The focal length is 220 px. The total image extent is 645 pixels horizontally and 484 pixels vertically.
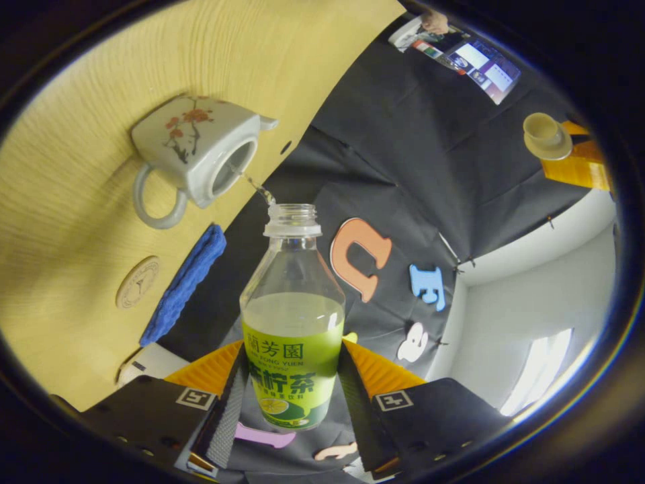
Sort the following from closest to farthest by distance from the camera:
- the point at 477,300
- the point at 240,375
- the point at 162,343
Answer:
the point at 240,375 < the point at 162,343 < the point at 477,300

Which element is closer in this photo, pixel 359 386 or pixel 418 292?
pixel 359 386

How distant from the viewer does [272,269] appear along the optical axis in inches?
4.32

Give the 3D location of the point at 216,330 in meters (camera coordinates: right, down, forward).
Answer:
(-0.312, 0.301, 0.537)

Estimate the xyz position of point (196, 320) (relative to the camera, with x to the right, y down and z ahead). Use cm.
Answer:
(-36.7, 26.7, 51.9)

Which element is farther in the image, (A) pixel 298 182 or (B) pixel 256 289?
(A) pixel 298 182

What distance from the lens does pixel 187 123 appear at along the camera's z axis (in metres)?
0.076

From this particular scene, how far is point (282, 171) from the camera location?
0.811 metres

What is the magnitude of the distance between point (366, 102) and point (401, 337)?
1223 millimetres

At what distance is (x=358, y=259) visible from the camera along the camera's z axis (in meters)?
0.897

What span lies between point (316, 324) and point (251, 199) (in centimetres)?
70.0

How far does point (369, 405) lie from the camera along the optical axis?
6.2cm

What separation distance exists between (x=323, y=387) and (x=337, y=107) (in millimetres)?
1028

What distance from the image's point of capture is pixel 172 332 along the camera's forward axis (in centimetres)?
47.3

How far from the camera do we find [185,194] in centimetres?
9.0

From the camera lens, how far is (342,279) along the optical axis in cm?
82.6

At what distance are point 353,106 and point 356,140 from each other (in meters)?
0.224

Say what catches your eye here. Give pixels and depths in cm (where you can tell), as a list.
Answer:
- blue cloth [183,286]
- lid [546,134]
- teapot [195,158]: 7.4 cm
- worktop [87,222]
- coaster [138,283]
